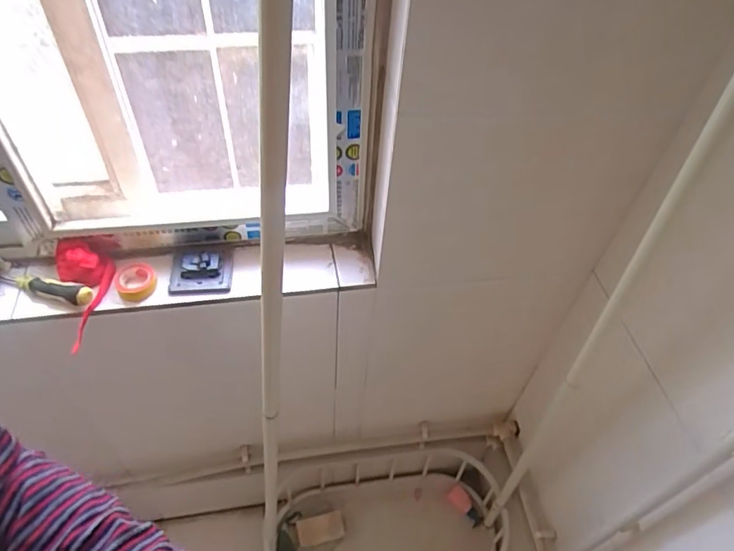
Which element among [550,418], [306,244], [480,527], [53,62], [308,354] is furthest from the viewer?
[480,527]

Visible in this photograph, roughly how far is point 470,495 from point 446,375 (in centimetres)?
51.5

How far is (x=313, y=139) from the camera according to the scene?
2.305 ft

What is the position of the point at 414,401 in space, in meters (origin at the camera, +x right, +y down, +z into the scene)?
(0.099, 0.262, 1.100)

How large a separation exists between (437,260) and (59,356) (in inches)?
22.25

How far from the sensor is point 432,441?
4.042ft

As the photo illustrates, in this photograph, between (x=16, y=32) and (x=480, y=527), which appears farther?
(x=480, y=527)

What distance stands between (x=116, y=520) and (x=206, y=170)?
19.45 inches

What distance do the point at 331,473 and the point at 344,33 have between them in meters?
1.15

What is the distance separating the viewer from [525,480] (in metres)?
1.16

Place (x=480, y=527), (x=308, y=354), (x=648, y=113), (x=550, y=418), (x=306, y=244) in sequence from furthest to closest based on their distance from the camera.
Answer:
(x=480, y=527), (x=550, y=418), (x=308, y=354), (x=306, y=244), (x=648, y=113)

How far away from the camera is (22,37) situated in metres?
0.66

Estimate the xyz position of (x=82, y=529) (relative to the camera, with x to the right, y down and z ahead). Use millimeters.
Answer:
(-182, 163, 339)

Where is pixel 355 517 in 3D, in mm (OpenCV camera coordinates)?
(-31, 637, 1393)

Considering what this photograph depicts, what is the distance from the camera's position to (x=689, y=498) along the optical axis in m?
0.68

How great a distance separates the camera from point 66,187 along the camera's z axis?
791 mm

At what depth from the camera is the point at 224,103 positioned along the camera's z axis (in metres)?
0.66

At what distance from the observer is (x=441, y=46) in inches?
19.20

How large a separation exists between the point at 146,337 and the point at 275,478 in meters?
0.56

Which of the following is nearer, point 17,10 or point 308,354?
point 17,10

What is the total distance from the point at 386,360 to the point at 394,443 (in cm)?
31.4

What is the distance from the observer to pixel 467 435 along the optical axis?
1223 millimetres

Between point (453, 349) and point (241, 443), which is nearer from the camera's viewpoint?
point (453, 349)
